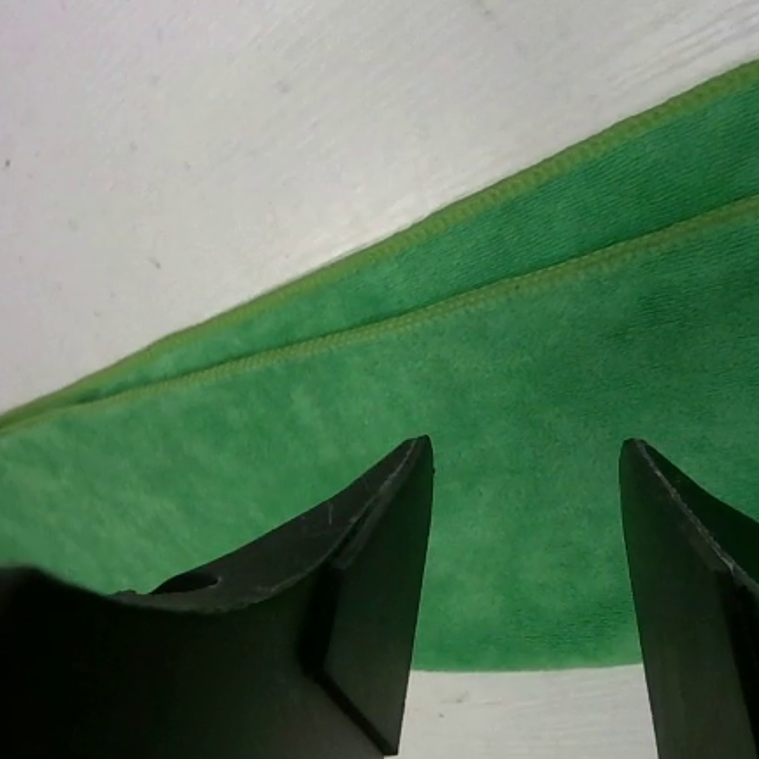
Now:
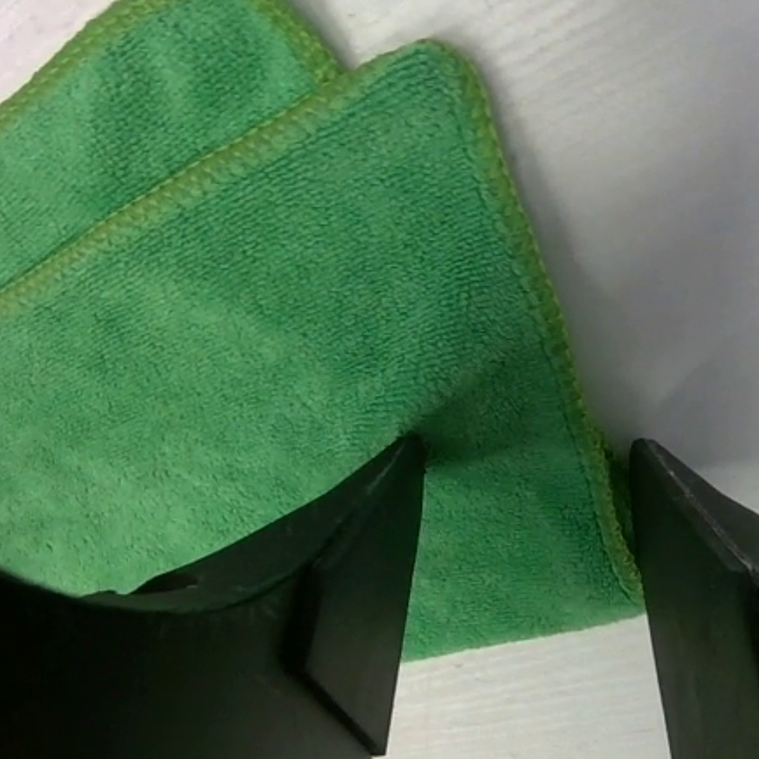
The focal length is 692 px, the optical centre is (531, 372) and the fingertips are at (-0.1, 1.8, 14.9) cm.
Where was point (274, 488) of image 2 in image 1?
[738, 464]
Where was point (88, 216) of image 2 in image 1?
[677, 211]
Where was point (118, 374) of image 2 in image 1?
[634, 345]
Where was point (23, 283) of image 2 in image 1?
[587, 259]
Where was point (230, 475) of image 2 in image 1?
[700, 448]
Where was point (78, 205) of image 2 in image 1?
[673, 202]
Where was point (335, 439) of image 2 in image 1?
out of view
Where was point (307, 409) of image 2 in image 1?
out of view
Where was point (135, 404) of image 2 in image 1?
[638, 373]
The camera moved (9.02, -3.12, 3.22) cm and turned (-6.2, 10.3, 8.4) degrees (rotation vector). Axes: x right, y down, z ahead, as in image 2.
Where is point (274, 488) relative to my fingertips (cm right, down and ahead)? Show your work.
In image 1: (738, 464)
Lens distortion: small
Without the rotation = (738, 464) rotated by (6.2, -10.3, -8.4) degrees = (613, 366)
Disparity in x = 613 - 274 = 339 px
Pixels from centre = 613 - 531 = 82 px
Depth = (focal length · move right - pixels from centre · move ahead) / disparity = (692 · 9.02 - 82 · 3.22) / 339 = (6241.84 - 264.04) / 339 = 5977.8 / 339 = 17.6 cm
Right of the camera = (x - centre x) · depth / focal length = (274 - 531) · 17.6 / 692 = -6.5 cm
Down from the camera = (y - centre y) · depth / focal length = (488 - 372) · 17.6 / 692 = 3.0 cm
From the fingertips = (right, down, depth) - fingertips = (-6.5, 3.0, 17.6) - (-0.1, 1.8, 14.9) = (-6.4, 1.2, 2.7) cm
Is that point where the fingertips would close? no
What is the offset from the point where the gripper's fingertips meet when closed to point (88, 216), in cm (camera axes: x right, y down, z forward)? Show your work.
In image 1: (677, 211)
Lens distortion: small
Without the rotation = (677, 211) rotated by (6.2, -10.3, -8.4) degrees = (523, 123)
Disparity in x = 523 - 88 = 435 px
Pixels from centre = 523 - 531 = -8 px
Depth = (focal length · move right - pixels from centre · move ahead) / disparity = (692 · 9.02 - (-8) · 3.22) / 435 = (6241.84 - (-25.76)) / 435 = 6267.6 / 435 = 14.4 cm
Right of the camera = (x - centre x) · depth / focal length = (88 - 531) · 14.4 / 692 = -9.2 cm
Down from the camera = (y - centre y) · depth / focal length = (216 - 372) · 14.4 / 692 = -3.2 cm
From the fingertips = (right, down, depth) - fingertips = (-9.2, -3.2, 14.4) - (-0.1, 1.8, 14.9) = (-9.1, -5.0, -0.5) cm
Is that point where the fingertips would close? no
